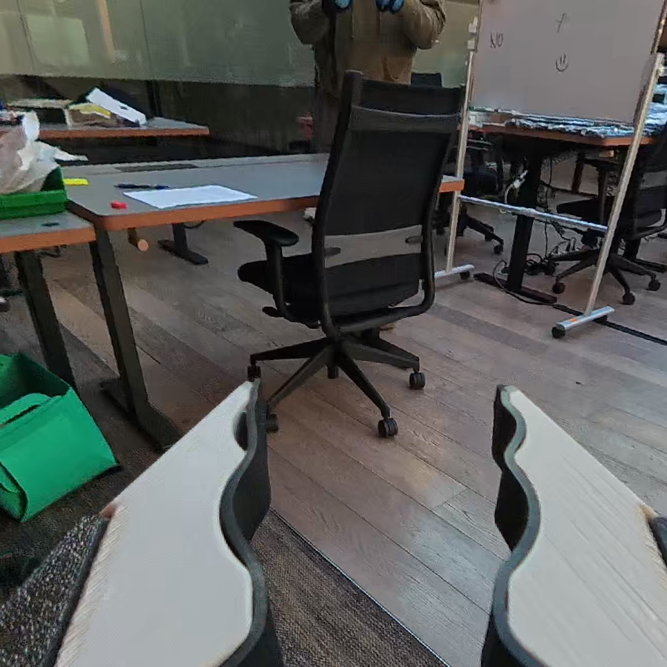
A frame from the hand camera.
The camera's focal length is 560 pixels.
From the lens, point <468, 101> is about 10.0 feet away.
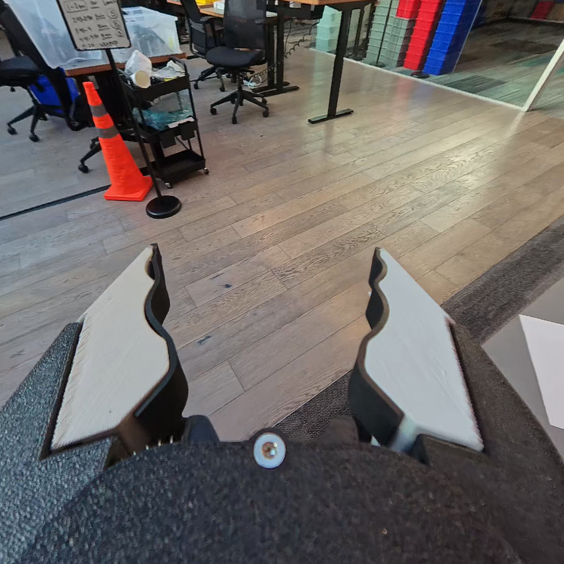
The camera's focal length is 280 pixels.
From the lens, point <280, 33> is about 10.0 feet away.
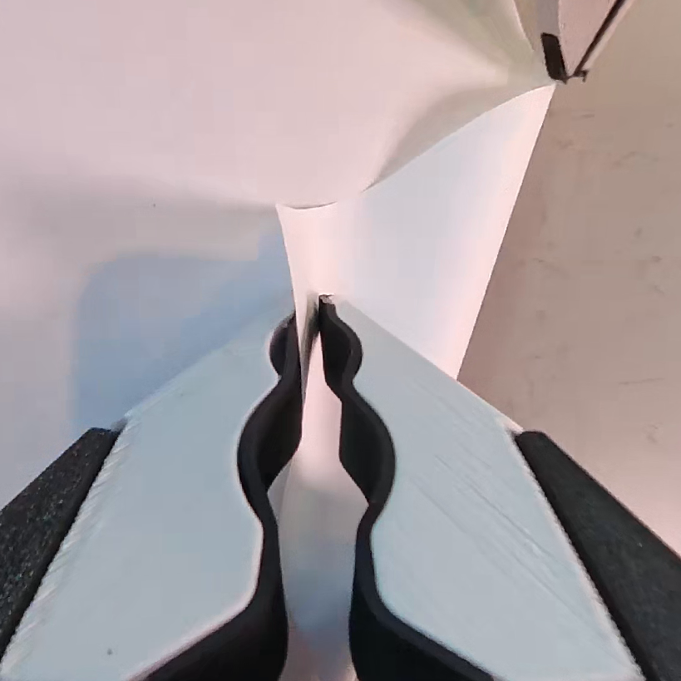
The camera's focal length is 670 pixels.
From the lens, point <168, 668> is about 0.2 feet away.
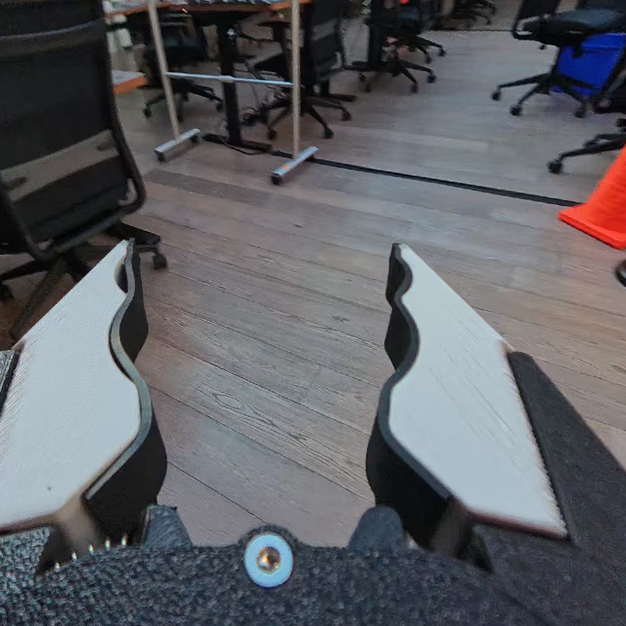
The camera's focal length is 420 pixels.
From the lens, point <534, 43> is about 16.1 feet away.
